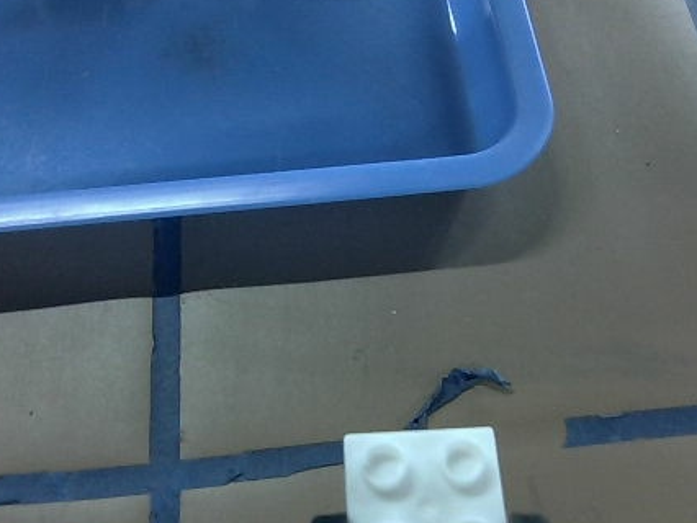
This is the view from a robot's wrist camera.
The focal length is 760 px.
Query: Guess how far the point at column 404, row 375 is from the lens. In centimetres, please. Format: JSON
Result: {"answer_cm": 26.5}
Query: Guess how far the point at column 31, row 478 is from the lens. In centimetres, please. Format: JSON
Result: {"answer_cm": 25.0}
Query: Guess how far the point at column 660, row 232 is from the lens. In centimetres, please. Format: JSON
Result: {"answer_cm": 29.0}
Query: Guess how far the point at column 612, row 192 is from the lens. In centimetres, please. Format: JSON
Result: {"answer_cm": 29.9}
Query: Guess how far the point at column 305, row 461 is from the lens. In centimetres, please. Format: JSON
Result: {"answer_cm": 25.1}
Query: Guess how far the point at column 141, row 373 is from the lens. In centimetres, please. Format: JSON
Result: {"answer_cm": 26.6}
